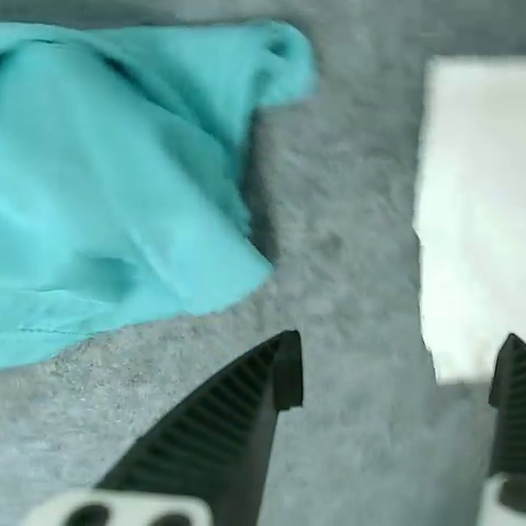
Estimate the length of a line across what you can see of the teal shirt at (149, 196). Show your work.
Physical span ≈ 12.3 cm
Opposite edges: (149, 26), (149, 320)
Apparent span = 320 − 26 = 294 px
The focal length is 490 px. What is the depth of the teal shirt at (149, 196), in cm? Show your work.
Distance from the camera = focal length × physical span / apparent span = 490 × 12.3 / 294 = 20.5 cm
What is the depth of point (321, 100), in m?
0.215
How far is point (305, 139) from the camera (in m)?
0.219
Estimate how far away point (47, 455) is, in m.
0.259
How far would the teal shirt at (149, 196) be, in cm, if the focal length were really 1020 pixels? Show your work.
Distance from the camera = focal length × physical span / apparent span = 1020 × 12.3 / 294 = 42.7 cm
